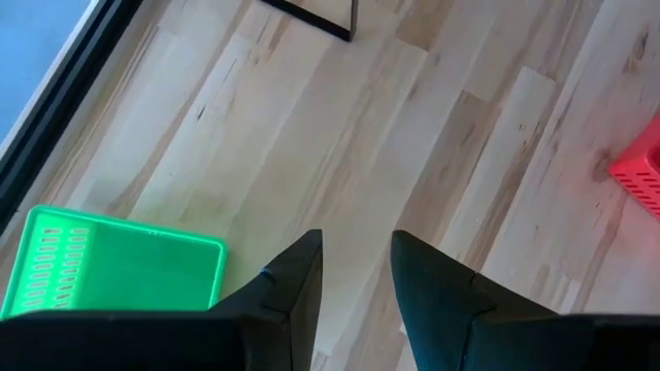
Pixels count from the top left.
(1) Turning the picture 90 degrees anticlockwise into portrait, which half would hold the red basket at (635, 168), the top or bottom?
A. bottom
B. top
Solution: B.
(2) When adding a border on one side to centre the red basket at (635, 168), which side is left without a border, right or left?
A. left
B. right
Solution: A.
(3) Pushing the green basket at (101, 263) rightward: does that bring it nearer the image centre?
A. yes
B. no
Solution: A.
